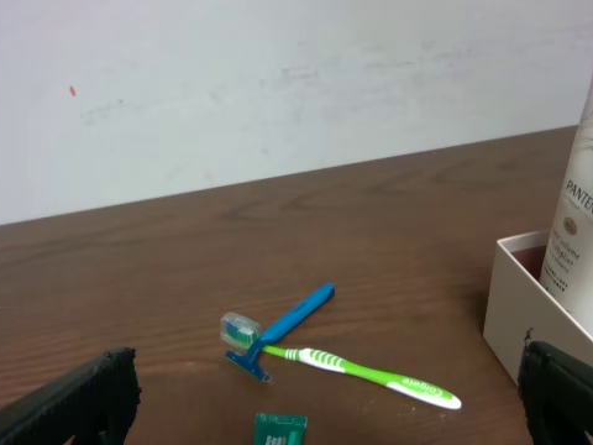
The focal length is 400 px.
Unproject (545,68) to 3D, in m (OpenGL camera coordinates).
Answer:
(0.382, 0.236, -0.588)

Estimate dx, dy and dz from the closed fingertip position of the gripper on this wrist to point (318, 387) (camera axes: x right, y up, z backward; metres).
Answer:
(0.011, -0.086, -0.195)

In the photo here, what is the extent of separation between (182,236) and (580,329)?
0.42 metres

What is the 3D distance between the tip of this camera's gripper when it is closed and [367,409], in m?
0.20

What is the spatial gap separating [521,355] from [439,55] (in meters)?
0.45

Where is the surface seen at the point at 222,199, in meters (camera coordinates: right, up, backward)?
(-0.104, 0.032, -0.579)

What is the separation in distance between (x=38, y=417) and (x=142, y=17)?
0.53m

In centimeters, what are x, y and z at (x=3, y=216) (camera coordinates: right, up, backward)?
(-42.3, 0.8, -60.1)

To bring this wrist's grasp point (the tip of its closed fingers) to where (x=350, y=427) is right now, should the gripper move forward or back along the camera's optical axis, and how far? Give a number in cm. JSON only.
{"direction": "forward", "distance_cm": 16.5}

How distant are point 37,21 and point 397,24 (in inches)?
17.49

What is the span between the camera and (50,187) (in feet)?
1.93

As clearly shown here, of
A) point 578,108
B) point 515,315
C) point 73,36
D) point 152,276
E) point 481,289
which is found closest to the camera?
point 515,315

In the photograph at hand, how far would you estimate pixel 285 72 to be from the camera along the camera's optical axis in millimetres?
548

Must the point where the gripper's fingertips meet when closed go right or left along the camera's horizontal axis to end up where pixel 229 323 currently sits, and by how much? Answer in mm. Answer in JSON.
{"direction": "left", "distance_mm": 59}

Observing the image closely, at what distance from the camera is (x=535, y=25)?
1.820 ft

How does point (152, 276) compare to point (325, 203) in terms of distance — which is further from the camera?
point (325, 203)

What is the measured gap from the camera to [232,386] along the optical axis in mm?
302

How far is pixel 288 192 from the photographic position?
22.48 inches

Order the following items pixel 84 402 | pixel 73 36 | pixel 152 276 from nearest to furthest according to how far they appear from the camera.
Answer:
pixel 84 402
pixel 152 276
pixel 73 36

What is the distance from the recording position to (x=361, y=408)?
0.887 ft

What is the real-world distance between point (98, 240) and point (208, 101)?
0.23 metres

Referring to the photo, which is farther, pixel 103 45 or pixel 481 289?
pixel 103 45

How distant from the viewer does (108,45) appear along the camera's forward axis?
20.00 inches

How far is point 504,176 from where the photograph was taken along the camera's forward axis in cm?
52.8

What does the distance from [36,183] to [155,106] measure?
0.20 meters

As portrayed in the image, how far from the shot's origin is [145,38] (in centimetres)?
50.9

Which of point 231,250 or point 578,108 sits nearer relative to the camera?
point 231,250
